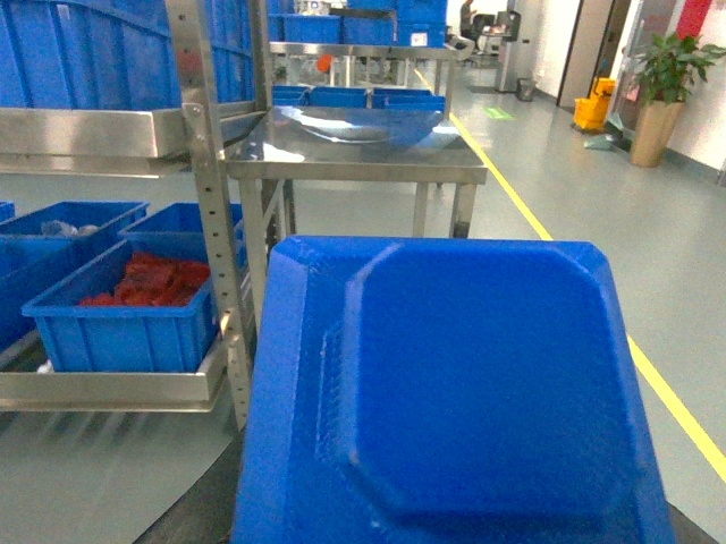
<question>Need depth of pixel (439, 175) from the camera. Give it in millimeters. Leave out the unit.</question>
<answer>981</answer>
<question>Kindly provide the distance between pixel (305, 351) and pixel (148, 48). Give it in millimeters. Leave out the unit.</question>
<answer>1010</answer>
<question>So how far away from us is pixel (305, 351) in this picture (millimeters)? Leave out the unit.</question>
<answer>68</answer>
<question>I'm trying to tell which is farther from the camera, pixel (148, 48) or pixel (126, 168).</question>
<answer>pixel (148, 48)</answer>
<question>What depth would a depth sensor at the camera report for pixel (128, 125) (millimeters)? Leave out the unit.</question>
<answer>709</answer>
